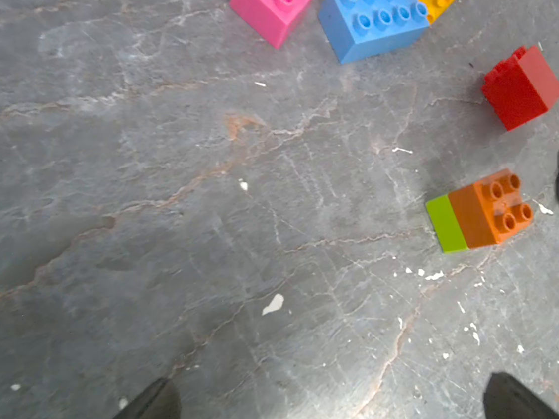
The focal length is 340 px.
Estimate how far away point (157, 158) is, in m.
0.15
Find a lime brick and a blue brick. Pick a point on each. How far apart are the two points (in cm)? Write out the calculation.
Lime brick: pixel (439, 207), depth ≈ 19.7 cm
Blue brick: pixel (373, 18), depth ≈ 19.5 cm
Gap in the image plane ≈ 11.0 cm
Depth gap = 19.7 - 19.5 = 0.2 cm
Straight-line distance = sqrt(gap in the image plane^2 + depth gap^2) = sqrt(11.0^2 + 0.2^2) = 11.0 cm
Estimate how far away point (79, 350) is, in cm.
12.1
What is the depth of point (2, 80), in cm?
12.8
